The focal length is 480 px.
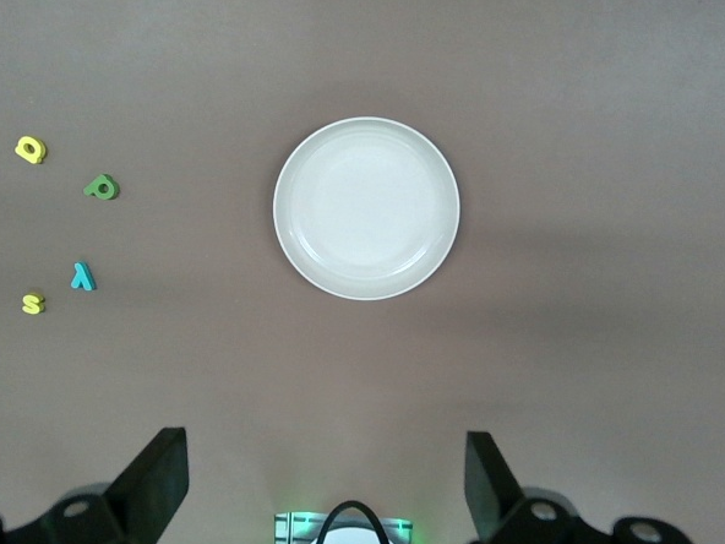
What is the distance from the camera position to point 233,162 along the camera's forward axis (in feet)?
1.679

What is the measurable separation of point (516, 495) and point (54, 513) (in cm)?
10.6

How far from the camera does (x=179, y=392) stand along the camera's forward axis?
23.95 inches

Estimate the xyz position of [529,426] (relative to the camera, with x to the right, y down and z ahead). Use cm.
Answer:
(21.9, 20.3, 62.0)

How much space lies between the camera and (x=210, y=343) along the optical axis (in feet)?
1.918

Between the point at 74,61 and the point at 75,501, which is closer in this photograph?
the point at 75,501

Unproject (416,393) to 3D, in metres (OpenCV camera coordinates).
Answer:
(0.070, 0.155, 0.605)

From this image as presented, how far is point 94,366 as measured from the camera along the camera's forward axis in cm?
59.7

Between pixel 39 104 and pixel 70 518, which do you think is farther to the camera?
pixel 39 104

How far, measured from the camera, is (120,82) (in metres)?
0.485

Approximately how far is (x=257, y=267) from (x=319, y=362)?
14.1cm

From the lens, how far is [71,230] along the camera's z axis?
0.538 m

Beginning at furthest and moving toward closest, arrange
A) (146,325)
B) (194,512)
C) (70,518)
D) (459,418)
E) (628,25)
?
(194,512), (459,418), (146,325), (628,25), (70,518)

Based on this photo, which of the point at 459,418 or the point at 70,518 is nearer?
the point at 70,518

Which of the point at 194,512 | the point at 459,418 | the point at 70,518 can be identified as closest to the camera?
the point at 70,518

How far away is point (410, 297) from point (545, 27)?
1.033 ft

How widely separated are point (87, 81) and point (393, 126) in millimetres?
320

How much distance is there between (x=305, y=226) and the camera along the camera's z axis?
52.7 cm

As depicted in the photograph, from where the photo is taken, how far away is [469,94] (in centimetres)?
48.8

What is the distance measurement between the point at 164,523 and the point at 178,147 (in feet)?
1.480

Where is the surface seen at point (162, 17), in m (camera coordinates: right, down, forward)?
(-0.199, -0.253, 0.465)

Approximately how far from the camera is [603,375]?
59.4 cm

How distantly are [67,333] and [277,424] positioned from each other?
0.284 meters
